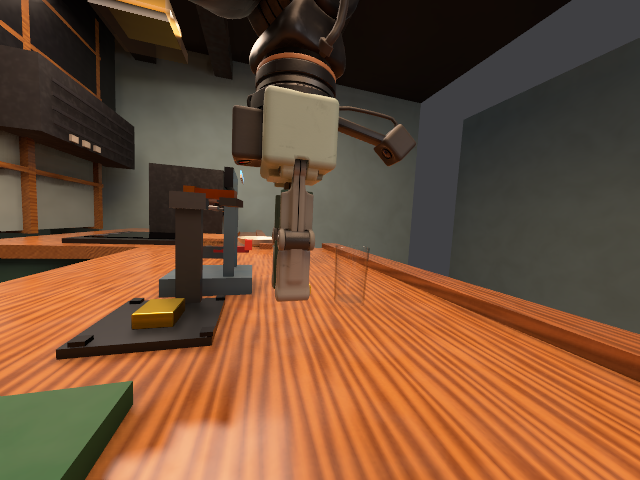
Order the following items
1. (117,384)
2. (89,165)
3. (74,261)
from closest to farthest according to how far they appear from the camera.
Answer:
1. (117,384)
2. (74,261)
3. (89,165)

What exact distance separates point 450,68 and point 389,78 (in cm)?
69.4

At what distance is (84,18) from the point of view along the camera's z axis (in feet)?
6.250

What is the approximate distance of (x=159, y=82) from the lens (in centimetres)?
263.7

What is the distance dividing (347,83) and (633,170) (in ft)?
11.183

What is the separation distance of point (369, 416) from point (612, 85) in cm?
465.8

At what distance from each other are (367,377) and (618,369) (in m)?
0.322

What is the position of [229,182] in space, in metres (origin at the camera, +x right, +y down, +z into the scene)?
(-0.731, -0.464, 1.889)

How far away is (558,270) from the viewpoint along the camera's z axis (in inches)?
124.91

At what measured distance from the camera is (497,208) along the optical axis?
156.93 inches

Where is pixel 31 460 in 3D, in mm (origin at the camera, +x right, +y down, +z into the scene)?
(-168, 128, 136)

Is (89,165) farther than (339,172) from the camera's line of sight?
No

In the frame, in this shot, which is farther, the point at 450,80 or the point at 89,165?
the point at 450,80

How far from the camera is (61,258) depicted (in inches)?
42.35

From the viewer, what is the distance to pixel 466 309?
49.5cm

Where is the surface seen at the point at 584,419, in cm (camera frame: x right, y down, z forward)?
(24.4, 16.5, 21.6)

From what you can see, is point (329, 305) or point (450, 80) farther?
point (450, 80)

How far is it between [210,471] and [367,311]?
1.123ft

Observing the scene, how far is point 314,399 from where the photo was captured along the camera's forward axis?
223 mm

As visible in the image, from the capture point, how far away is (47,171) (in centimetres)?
165.1

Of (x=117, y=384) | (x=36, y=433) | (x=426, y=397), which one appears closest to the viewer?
(x=36, y=433)

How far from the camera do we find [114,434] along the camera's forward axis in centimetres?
17.8

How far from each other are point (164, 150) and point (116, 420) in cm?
323.5
